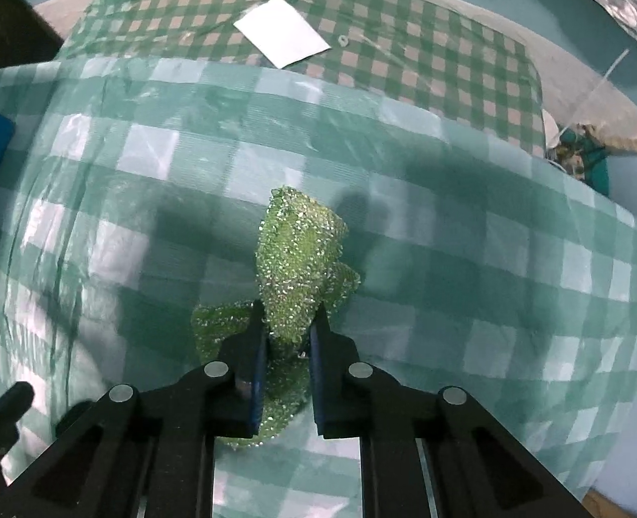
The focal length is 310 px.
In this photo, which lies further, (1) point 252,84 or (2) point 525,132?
(2) point 525,132

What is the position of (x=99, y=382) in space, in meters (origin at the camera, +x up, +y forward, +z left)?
(-0.075, 0.136, 0.124)

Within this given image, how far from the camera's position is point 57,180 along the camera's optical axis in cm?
13.8

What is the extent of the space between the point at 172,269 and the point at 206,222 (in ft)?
0.097

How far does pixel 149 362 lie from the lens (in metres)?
0.139

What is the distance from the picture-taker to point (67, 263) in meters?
0.137

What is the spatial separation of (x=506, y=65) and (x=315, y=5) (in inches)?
17.31

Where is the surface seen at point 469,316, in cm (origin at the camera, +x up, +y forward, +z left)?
(-3.2, 14.9, -8.1)

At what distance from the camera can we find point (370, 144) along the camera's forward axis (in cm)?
14.9

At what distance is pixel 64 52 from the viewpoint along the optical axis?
44.8 centimetres

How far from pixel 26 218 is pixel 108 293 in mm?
91

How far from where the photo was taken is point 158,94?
0.472 feet

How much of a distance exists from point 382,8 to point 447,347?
0.656 metres

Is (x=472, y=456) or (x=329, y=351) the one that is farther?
(x=329, y=351)

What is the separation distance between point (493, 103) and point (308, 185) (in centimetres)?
58.5

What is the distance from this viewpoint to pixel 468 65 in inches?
19.94

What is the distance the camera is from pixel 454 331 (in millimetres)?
148

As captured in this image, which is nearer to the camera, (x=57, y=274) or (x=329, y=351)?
(x=329, y=351)

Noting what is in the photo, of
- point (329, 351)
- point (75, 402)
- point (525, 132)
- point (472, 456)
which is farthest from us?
point (525, 132)

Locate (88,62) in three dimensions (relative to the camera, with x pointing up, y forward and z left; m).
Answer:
(0.138, 0.141, 0.162)

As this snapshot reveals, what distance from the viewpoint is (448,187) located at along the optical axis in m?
0.151

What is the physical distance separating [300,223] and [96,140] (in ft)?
0.481

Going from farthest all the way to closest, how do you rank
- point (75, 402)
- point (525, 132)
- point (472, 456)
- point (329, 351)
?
1. point (525, 132)
2. point (75, 402)
3. point (329, 351)
4. point (472, 456)
